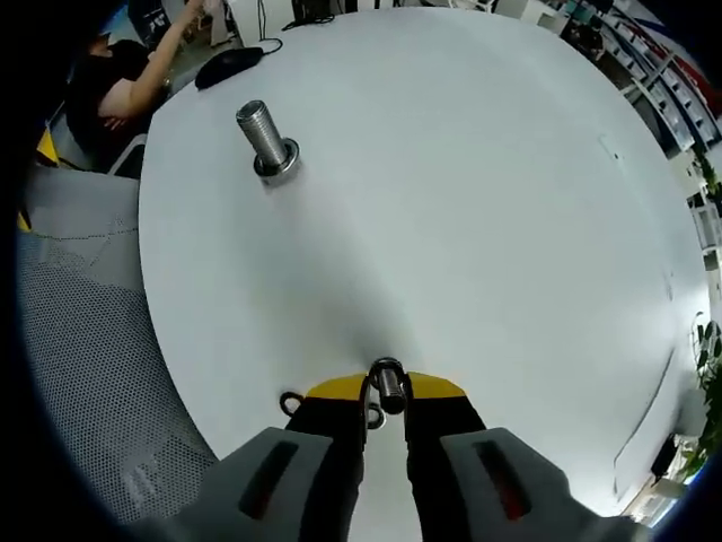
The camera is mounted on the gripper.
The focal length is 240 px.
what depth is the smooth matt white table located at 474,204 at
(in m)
about 0.167 m
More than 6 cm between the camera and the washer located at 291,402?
yes
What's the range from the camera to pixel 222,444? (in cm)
about 12.5 cm
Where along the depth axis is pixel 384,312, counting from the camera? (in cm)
about 15.1 cm
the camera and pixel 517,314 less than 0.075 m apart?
no
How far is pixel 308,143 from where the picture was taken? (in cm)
about 17.4 cm
